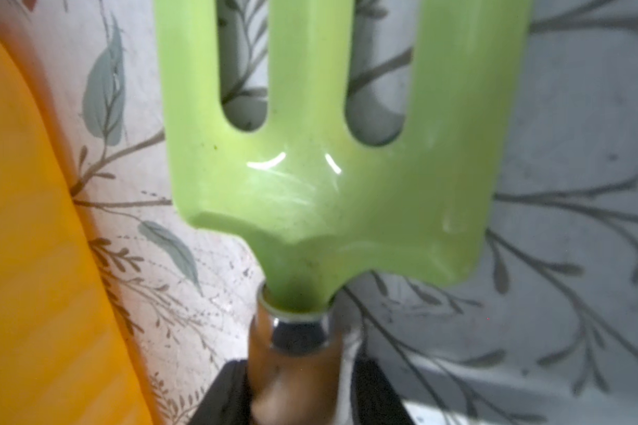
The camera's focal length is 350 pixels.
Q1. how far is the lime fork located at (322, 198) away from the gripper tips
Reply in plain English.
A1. Right now, the lime fork located at (322, 198) is 0.05 m from the gripper tips.

